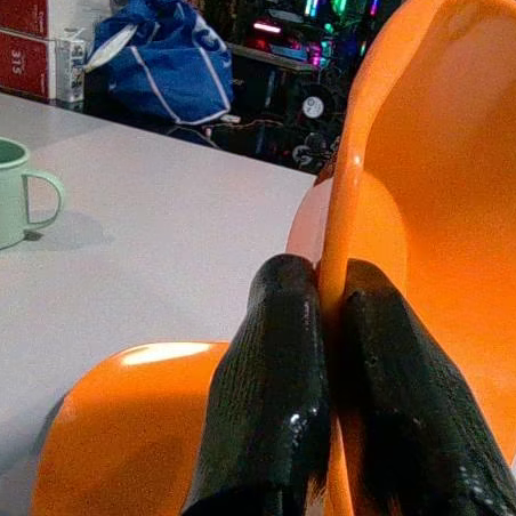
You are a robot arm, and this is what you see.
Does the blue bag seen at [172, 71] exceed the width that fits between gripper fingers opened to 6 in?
yes

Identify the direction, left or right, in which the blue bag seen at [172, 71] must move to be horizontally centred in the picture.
right

